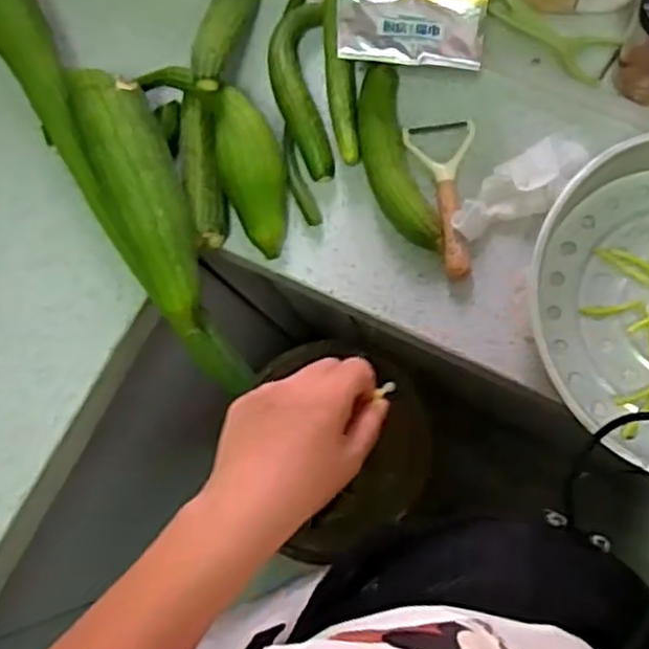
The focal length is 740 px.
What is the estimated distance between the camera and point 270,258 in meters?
0.608

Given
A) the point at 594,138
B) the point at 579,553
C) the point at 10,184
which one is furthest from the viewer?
the point at 10,184

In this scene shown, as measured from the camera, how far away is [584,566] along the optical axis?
452 millimetres

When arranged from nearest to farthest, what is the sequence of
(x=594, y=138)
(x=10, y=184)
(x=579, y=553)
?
(x=579, y=553) < (x=594, y=138) < (x=10, y=184)

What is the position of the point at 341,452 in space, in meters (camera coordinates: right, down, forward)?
(0.013, 0.070, 0.436)

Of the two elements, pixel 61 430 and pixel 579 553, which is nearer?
pixel 579 553

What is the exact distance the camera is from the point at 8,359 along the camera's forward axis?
637 millimetres

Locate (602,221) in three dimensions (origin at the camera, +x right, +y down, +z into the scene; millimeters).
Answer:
(228, -85, 574)

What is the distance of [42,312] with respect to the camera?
646 millimetres

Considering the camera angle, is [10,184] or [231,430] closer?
[231,430]

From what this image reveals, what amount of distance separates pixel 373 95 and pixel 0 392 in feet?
1.217

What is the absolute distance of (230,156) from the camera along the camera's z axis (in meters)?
0.583

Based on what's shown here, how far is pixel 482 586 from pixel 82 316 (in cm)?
37.7

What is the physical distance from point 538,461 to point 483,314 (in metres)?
0.621

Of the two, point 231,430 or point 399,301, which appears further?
point 399,301

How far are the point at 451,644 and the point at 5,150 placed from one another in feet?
1.768

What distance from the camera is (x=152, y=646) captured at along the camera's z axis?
15.02 inches

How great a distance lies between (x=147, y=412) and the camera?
2.728ft

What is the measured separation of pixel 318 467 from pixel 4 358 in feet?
1.071

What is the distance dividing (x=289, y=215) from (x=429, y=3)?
0.202m

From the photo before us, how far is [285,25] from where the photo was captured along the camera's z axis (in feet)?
2.038

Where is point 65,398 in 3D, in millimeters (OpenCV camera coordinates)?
(-192, 52, 624)

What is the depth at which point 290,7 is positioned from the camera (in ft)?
2.112
